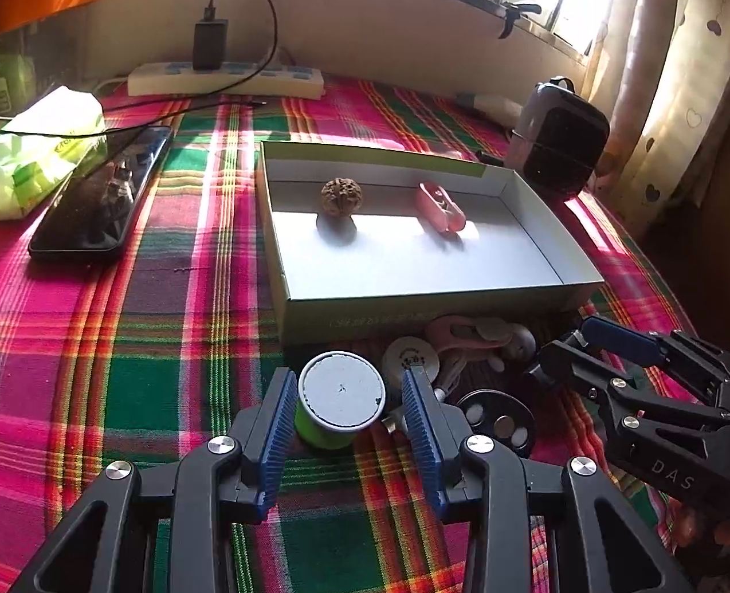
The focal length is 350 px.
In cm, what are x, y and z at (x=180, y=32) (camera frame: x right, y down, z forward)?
(-26.6, -38.7, 35.6)

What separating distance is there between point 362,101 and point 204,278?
1.230 ft

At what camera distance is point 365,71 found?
499mm

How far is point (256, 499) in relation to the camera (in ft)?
0.219

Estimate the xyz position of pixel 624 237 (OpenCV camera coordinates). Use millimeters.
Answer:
(384, -83, 412)

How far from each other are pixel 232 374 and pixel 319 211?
134 millimetres

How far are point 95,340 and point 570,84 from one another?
20.52 inches

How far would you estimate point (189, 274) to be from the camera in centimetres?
18.1

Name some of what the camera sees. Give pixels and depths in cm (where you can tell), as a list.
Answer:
- round white case (411, 357)
- green spool (341, 404): 12.7 cm
- pink clip (442, 207): 26.7 cm
- shallow box (572, 292): 22.2 cm

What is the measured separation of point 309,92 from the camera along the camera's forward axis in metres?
0.382

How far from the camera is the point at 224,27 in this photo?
31.1 cm

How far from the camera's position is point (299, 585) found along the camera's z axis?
10.2cm

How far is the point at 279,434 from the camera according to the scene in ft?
0.293

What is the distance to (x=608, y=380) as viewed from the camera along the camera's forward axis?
132mm

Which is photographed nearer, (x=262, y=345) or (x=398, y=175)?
(x=262, y=345)

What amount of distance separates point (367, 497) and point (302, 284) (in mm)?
117

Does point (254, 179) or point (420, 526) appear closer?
point (420, 526)
